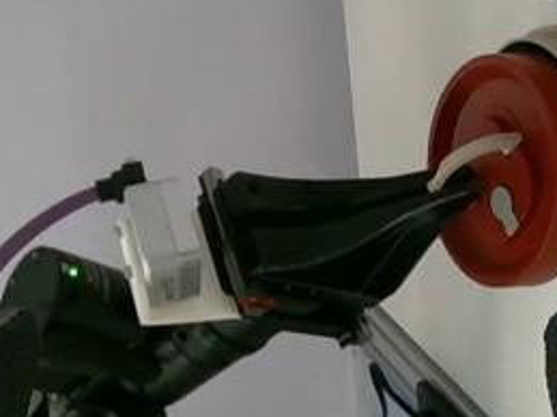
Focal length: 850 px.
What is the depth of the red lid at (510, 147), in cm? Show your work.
True span: about 10.9 cm
Endpoints: (505, 54), (519, 285)
Apparent span = sqrt((519 - 505)^2 + (285 - 54)^2) = 231 px
Depth = focal length * true span / apparent span = 850 * 10.9 / 231 = 40.1 cm
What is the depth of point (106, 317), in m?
0.405
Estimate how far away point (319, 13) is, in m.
0.864
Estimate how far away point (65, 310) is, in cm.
39.0
